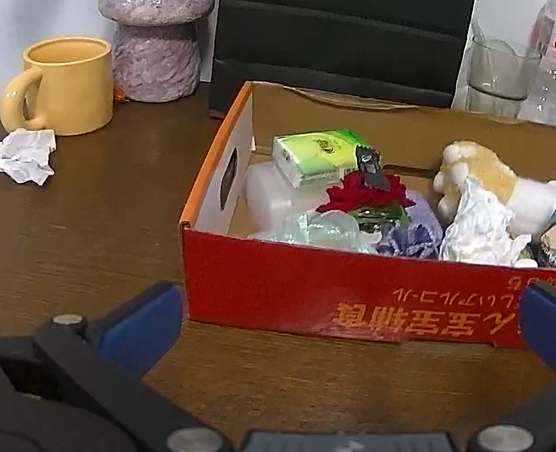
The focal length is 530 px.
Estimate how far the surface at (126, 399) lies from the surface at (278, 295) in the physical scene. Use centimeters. 22.3 centimeters.
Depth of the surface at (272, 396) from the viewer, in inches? 11.2 inches.
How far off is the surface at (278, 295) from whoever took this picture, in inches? 11.7 inches.
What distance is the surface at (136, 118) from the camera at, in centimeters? 55.8 centimeters.
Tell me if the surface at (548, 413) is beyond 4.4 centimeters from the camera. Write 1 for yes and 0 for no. 1
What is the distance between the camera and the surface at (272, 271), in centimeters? 28.6 centimeters.
